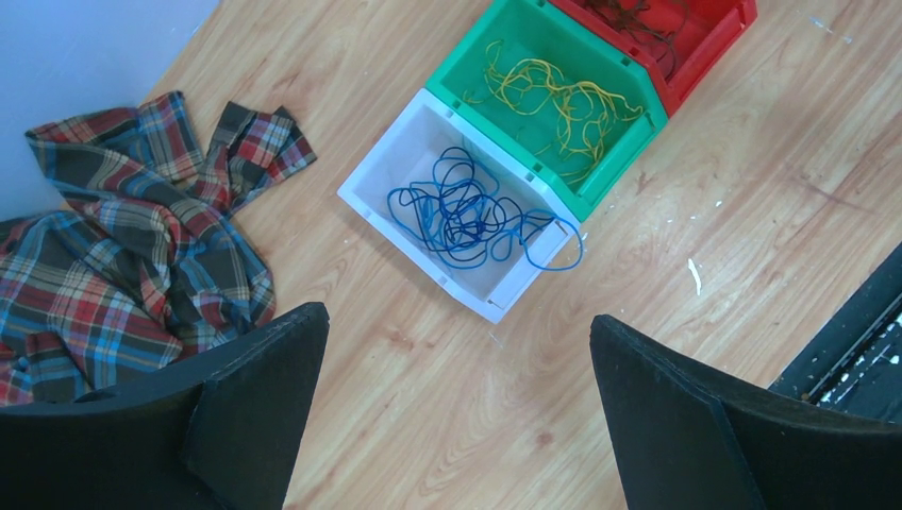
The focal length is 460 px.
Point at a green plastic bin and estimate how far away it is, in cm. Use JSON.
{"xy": [536, 32], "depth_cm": 41.3}
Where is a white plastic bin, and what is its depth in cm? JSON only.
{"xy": [427, 130], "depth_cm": 43.2}
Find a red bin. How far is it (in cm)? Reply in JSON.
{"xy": [690, 31], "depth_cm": 43.7}
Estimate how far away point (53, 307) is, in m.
0.447
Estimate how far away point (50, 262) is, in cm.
45.5
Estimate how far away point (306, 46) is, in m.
0.506
